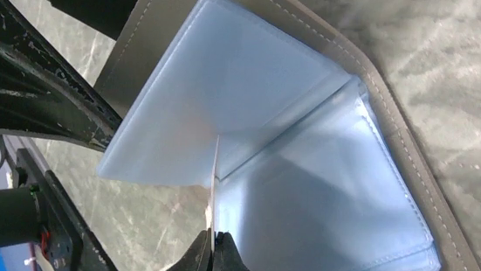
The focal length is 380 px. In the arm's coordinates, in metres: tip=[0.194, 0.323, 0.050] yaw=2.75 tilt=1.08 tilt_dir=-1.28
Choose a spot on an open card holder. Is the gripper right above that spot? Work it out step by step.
Open card holder: pixel (289, 185)
Going straight down, the gripper lands at: (267, 229)
Gap right in the image ≈ 0.012 m
Gap up in the image ≈ 0.021 m
Image right, in the arm's axes = (cos(yaw), sin(yaw)) = (cos(2.75), sin(2.75)) = (-0.924, 0.382)
Image up, in the arm's axes = (-sin(yaw), cos(yaw)) = (-0.382, -0.924)
Move = gap right × image right + gap up × image up = 0.012 × (-0.924, 0.382) + 0.021 × (-0.382, -0.924) = (-0.019, -0.015) m
Target = tip + move = (0.194, 0.323) + (-0.019, -0.015) = (0.175, 0.308) m
Distance to move = √((-0.019)² + (-0.015)²) = 0.024 m
Lined up (within 0.02 m)? 0.024 ≥ 0.02, so no
